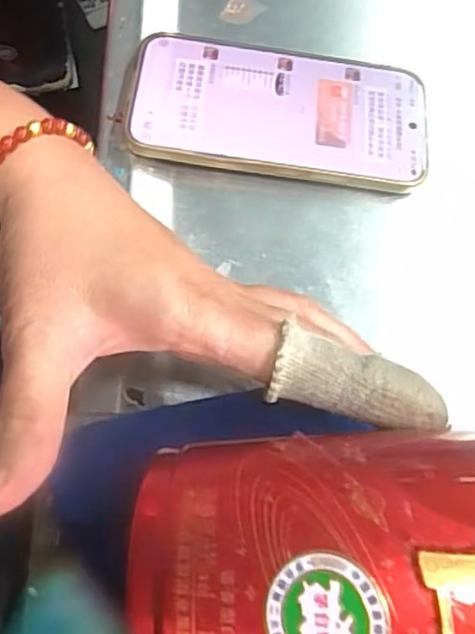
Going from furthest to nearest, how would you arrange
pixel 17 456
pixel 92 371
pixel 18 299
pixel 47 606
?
pixel 92 371
pixel 18 299
pixel 17 456
pixel 47 606

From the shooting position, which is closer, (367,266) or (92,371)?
(92,371)

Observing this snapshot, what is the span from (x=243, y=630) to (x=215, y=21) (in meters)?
0.311

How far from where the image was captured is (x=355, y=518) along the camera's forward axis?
172mm

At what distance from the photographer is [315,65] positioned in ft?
1.099

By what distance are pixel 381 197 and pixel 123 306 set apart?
0.178m

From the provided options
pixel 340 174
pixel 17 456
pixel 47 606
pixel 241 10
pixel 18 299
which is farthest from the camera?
pixel 241 10

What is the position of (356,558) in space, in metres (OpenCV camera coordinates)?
(0.028, 0.056, 0.168)

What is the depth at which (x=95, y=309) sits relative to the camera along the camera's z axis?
20.8cm

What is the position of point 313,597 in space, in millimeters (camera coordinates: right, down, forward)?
(17, 65, 166)

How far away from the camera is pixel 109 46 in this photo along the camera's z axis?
0.333 m

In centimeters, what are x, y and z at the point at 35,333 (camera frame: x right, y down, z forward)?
(-6.4, 0.4, 20.1)

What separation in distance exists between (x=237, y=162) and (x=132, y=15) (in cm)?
11.5

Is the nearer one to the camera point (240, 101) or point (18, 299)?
point (18, 299)

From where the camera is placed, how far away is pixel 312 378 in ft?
0.679

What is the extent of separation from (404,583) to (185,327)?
0.091 m

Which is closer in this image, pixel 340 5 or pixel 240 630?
pixel 240 630

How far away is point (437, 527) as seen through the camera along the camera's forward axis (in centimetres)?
16.7

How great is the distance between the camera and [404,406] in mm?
207

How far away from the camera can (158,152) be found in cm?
31.3

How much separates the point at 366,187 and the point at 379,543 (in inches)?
7.83

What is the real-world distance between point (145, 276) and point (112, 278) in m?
0.011

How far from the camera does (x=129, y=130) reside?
311mm
